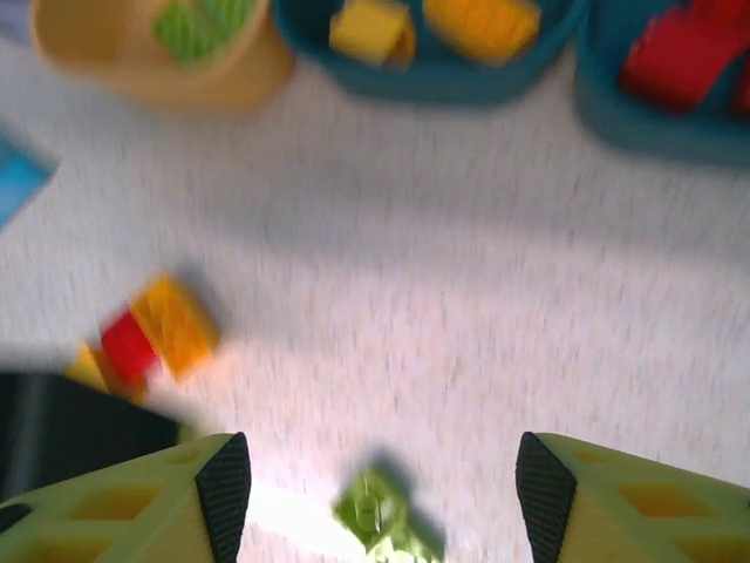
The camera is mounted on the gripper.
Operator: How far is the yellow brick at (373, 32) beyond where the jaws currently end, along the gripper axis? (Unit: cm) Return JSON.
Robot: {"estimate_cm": 23.7}
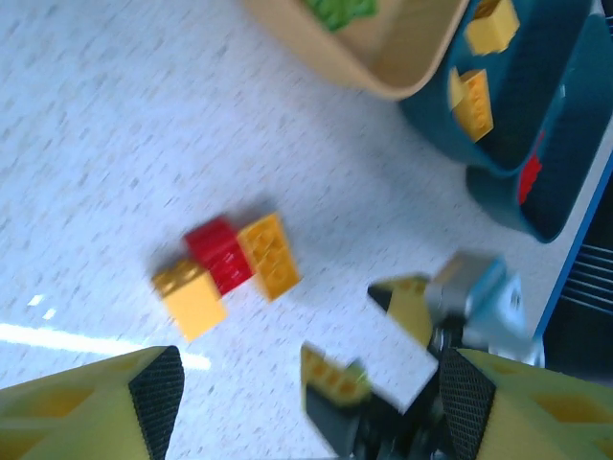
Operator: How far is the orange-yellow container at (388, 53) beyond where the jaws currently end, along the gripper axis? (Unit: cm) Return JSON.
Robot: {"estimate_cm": 27.8}
